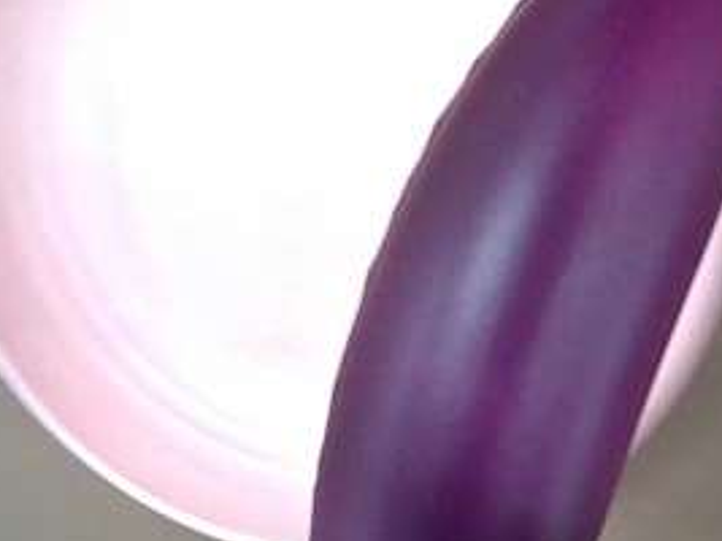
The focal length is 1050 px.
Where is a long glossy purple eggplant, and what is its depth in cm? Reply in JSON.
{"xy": [561, 201], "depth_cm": 11.9}
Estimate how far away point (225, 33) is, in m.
0.254
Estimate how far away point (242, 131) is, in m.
0.258
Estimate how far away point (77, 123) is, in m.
0.265
